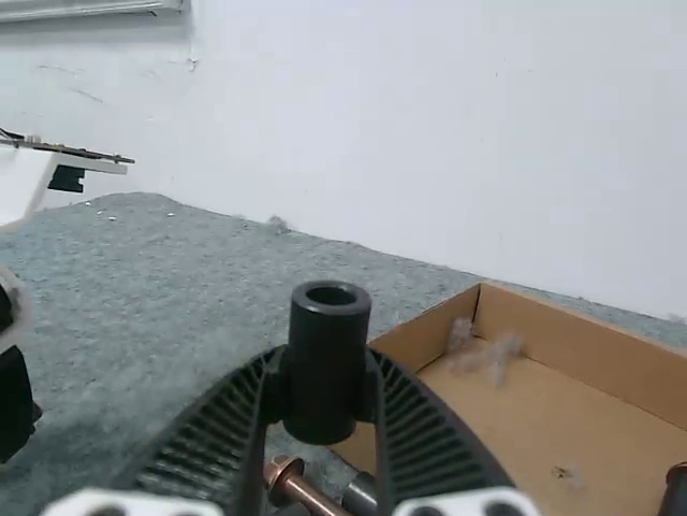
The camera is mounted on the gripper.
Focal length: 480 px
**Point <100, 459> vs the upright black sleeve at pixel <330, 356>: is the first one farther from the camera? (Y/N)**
Y

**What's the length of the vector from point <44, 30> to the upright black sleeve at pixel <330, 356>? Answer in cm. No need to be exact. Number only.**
91

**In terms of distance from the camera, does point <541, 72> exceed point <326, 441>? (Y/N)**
Y

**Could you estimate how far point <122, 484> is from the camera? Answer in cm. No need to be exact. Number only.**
8

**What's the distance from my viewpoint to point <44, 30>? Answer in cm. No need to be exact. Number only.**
77

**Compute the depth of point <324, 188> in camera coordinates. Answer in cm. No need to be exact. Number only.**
58

